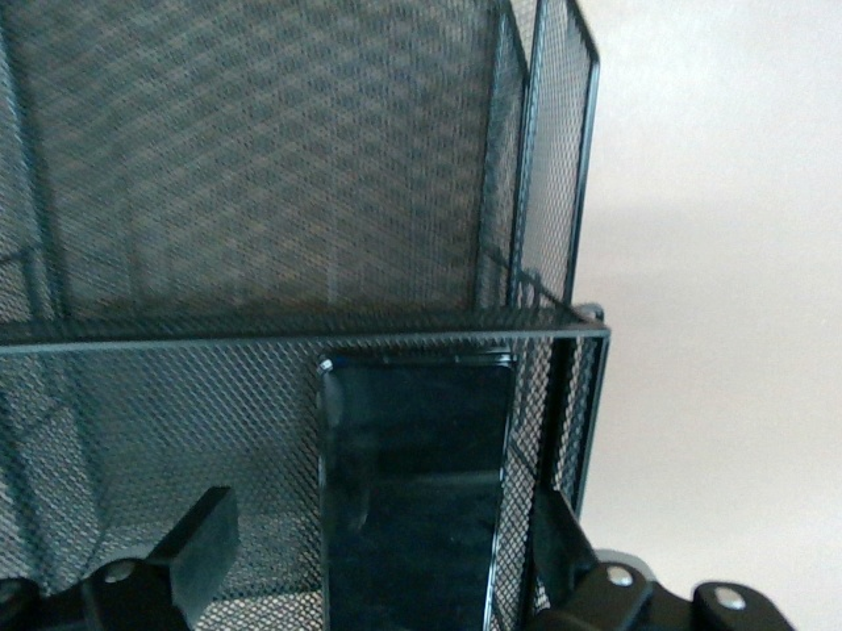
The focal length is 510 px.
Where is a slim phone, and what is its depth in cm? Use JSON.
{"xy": [416, 423], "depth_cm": 18.6}
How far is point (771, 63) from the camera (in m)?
0.305
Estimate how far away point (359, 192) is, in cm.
28.7
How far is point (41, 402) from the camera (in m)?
0.261
